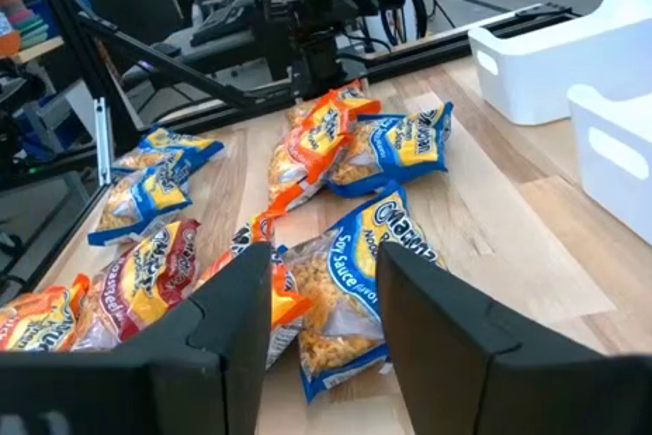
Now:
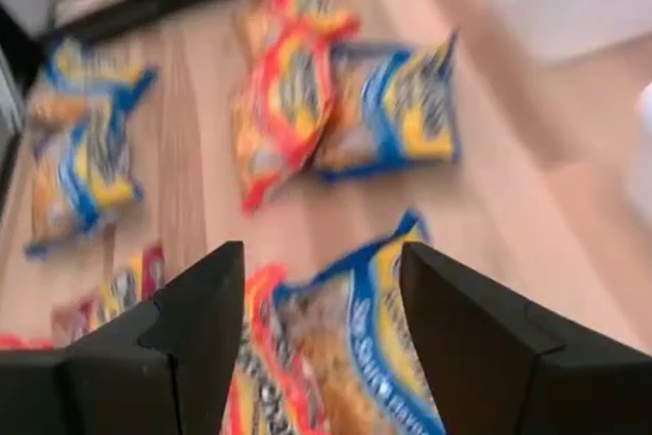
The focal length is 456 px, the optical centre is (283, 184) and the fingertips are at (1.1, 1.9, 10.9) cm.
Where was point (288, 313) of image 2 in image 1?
[288, 256]
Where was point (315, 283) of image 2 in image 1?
[312, 239]
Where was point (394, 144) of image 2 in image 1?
[392, 157]
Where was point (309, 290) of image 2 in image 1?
[306, 241]
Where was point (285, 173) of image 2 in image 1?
[305, 185]
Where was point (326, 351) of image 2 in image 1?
[310, 267]
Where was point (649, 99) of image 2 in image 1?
[570, 95]
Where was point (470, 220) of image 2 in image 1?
[452, 213]
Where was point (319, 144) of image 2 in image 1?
[334, 164]
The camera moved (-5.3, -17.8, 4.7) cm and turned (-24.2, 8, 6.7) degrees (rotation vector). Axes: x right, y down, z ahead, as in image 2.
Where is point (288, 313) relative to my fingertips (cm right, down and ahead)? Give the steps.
Match in image 1: (288, 256)
Lens distortion: small
Without the rotation = (288, 256) rotated by (24.2, -8, -6.7) degrees = (220, 63)
Parallax in y = 63 - 313 = -250 px
Pixels from centre = 63 - 184 = -121 px
Depth = (focal length * move down - pixels from centre * move ahead) / parallax = (456 * (-17.8) - (-121) * 4.7) / (-250) = (-8116.8 - (-568.7)) / (-250) = -7548.1 / (-250) = 30.2 cm
Right of the camera = (x - centre x) * depth / focal length = (288 - 283) * 30.2 / 456 = 0.3 cm
Down from the camera = (y - centre y) * depth / focal length = (313 - 184) * 30.2 / 456 = 8.5 cm
Offset = (right, down, depth) - fingertips = (0.3, 8.5, 30.2) - (1.1, 1.9, 10.9) = (-0.8, 6.6, 19.3) cm
Is that point where the fingertips would close? no
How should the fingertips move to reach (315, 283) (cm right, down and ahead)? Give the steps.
Match in image 1: (312, 239)
Lens distortion: small
Without the rotation = (312, 239) rotated by (24.2, -8, -6.7) degrees = (242, 42)
Parallax in y = 42 - 283 = -241 px
Pixels from centre = 42 - 184 = -142 px
Depth = (focal length * move down - pixels from centre * move ahead) / parallax = (456 * (-17.8) - (-142) * 4.7) / (-241) = (-8116.8 - (-667.4)) / (-241) = -7449.4 / (-241) = 30.9 cm
Right of the camera = (x - centre x) * depth / focal length = (315 - 283) * 30.9 / 456 = 2.2 cm
Down from the camera = (y - centre y) * depth / focal length = (283 - 184) * 30.9 / 456 = 6.7 cm
Offset = (right, down, depth) - fingertips = (2.2, 6.7, 30.9) - (1.1, 1.9, 10.9) = (1.1, 4.8, 20.0) cm
Is that point where the fingertips would close? no
